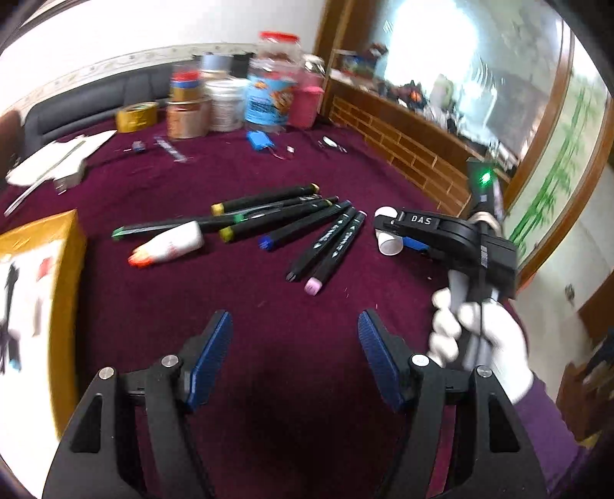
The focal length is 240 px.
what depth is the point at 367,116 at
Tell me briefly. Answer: The z-distance from the camera to the point at 367,116 is 101cm.
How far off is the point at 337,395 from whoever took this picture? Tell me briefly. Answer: Relative to the camera, the point at 337,395 sits at a depth of 16cm.
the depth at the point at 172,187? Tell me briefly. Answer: Along the camera's viewing axis, the point at 172,187 is 28cm out.
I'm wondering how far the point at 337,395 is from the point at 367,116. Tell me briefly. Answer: distance from the point at 367,116 to the point at 337,395 is roughly 121cm
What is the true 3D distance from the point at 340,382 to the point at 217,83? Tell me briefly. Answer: The vector from the point at 340,382 to the point at 217,83 has a length of 52cm.
